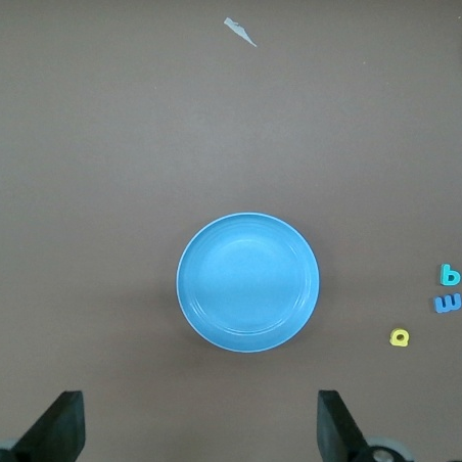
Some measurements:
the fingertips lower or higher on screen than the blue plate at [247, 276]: lower
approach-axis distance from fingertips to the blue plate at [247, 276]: 40 centimetres
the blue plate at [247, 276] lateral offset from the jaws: 4 centimetres to the right
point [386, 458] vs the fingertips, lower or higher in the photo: lower
